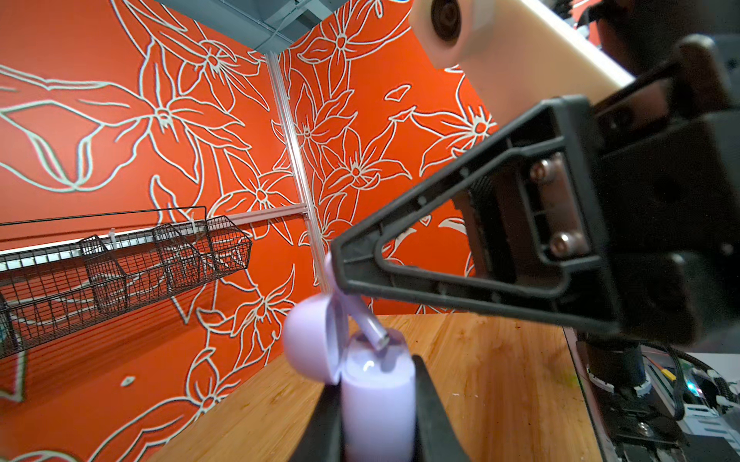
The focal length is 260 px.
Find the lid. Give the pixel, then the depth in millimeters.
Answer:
(308, 339), 69 millimeters

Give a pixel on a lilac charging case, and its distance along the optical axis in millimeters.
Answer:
(377, 403), 62 millimeters

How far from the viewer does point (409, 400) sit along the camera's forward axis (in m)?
0.064

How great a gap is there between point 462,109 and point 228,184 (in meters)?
0.692

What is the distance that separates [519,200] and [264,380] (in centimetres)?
74.5

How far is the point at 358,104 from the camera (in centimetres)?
85.4

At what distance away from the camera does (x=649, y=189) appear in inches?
2.61

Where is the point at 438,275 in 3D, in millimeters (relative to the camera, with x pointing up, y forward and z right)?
(-15, 76, 18)

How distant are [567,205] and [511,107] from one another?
5.9 cm

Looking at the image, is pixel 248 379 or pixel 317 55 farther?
pixel 317 55

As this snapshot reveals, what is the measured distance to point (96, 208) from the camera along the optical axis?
0.504 metres

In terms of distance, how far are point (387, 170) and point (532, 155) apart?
776mm

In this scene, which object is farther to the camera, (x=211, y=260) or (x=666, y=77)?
(x=211, y=260)

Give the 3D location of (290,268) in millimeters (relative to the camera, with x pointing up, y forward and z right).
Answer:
(-151, 900, -296)

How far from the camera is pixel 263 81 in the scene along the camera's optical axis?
927mm

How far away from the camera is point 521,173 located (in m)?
0.083

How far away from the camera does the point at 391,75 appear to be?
786mm

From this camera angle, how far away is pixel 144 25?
2.055 ft

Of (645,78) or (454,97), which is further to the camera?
(454,97)
